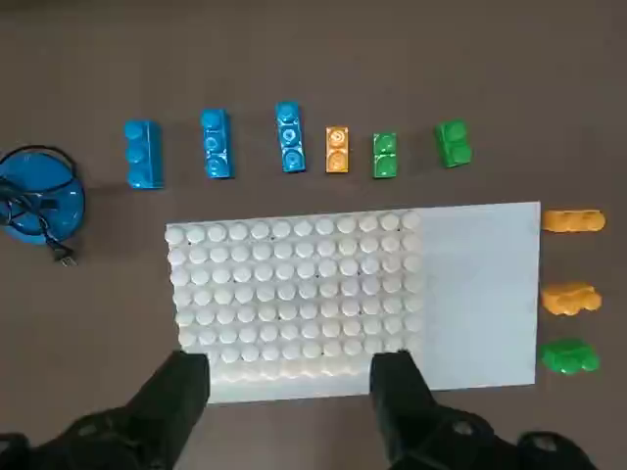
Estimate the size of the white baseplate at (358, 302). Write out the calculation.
Actual size ≈ 55.7 cm
Edges: (176, 314), (536, 292)
Apparent size = √((536 - 176)² + (314 - 292)²) = 361 px
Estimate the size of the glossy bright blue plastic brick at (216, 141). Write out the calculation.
Actual size ≈ 9.1 cm
Edges: (214, 110), (220, 177)
Apparent size = √((220 - 214)² + (177 - 110)²) = 67 px
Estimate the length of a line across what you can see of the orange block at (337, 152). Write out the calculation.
Actual size ≈ 6.1 cm
Edges: (337, 126), (337, 171)
Apparent size = 171 - 126 = 45 px
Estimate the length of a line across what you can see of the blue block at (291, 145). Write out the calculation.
Actual size ≈ 9.4 cm
Edges: (285, 101), (295, 171)
Apparent size = √((295 - 285)² + (171 - 101)²) = 71 px
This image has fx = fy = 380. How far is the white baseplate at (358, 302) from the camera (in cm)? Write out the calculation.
Distance = focal length × actual size / apparent size = 380 × 55.7 / 361 = 58.6 cm
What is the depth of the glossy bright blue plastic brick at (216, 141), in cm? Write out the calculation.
Distance = focal length × actual size / apparent size = 380 × 9.1 / 67 = 51.6 cm
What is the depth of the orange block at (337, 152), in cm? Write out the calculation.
Distance = focal length × actual size / apparent size = 380 × 6.1 / 45 = 51.5 cm
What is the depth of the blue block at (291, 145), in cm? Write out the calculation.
Distance = focal length × actual size / apparent size = 380 × 9.4 / 71 = 50.3 cm
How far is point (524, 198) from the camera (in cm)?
57.9
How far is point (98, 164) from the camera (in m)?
0.574
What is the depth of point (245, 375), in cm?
58.9
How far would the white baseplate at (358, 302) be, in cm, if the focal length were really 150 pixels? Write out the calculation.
Distance = focal length × actual size / apparent size = 150 × 55.7 / 361 = 23.1 cm
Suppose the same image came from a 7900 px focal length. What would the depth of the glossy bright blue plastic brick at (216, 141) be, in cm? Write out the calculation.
Distance = focal length × actual size / apparent size = 7900 × 9.1 / 67 = 1073.0 cm
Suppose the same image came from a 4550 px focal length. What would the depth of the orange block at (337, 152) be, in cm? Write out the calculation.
Distance = focal length × actual size / apparent size = 4550 × 6.1 / 45 = 616.8 cm
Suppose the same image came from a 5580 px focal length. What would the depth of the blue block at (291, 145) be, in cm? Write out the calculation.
Distance = focal length × actual size / apparent size = 5580 × 9.4 / 71 = 738.8 cm
